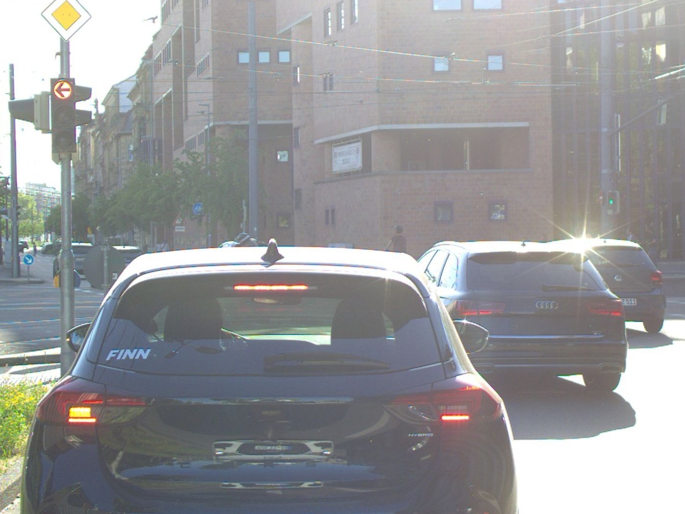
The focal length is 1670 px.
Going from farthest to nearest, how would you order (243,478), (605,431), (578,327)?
(578,327) > (605,431) > (243,478)

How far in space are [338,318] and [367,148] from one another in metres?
74.1

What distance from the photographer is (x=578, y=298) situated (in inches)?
579

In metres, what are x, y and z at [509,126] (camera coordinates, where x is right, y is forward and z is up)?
(7.55, 75.55, 5.85)

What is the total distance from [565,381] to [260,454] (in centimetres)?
972

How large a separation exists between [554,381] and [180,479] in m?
9.69

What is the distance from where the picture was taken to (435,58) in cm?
7451

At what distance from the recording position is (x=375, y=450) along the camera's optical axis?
5.28 meters

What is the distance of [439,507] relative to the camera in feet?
17.6

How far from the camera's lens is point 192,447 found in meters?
5.29

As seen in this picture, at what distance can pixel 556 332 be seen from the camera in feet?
47.9

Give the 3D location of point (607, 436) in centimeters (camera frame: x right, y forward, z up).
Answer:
(199, 1254, -134)

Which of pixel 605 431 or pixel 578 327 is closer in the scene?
pixel 605 431

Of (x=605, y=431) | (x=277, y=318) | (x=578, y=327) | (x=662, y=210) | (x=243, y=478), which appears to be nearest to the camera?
(x=243, y=478)

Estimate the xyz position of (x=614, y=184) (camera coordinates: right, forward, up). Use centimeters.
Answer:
(1196, 7360, 319)

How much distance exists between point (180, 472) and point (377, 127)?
72552 mm

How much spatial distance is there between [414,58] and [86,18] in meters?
57.1

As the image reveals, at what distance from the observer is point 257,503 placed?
5.19 metres

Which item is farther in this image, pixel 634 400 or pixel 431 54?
pixel 431 54

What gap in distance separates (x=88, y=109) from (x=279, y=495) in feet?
42.6

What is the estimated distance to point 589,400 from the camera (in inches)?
602

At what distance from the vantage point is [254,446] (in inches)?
210

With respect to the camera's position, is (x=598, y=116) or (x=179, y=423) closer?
(x=179, y=423)
